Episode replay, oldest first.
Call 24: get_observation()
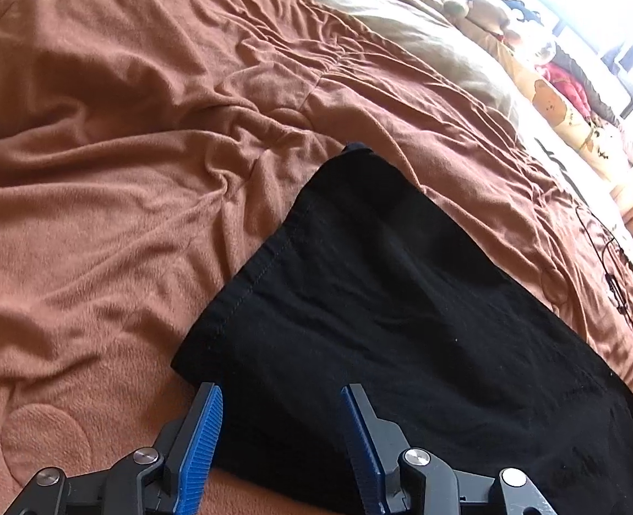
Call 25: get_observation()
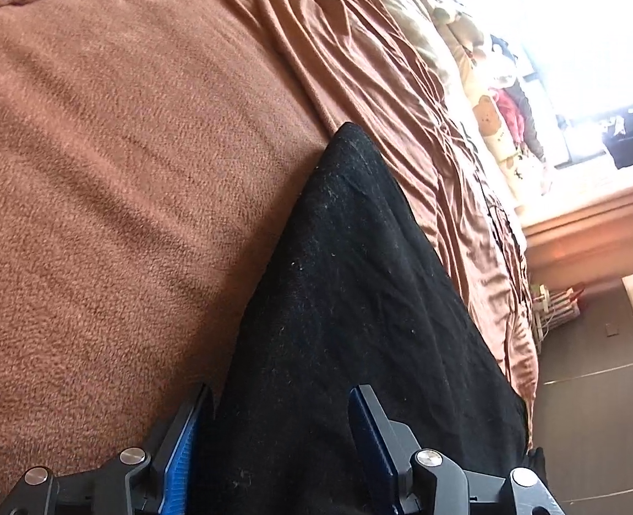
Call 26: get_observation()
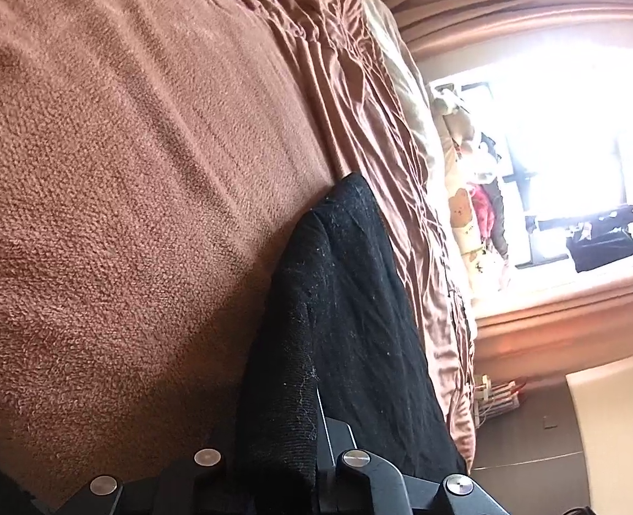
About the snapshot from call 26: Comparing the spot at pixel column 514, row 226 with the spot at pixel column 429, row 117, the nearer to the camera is the spot at pixel column 429, row 117.
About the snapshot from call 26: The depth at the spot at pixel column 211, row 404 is 116mm.
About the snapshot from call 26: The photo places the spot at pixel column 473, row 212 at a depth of 1694mm.
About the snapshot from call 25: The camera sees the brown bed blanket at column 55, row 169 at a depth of 102mm.
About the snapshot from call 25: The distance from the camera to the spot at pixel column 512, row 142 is 1490mm.
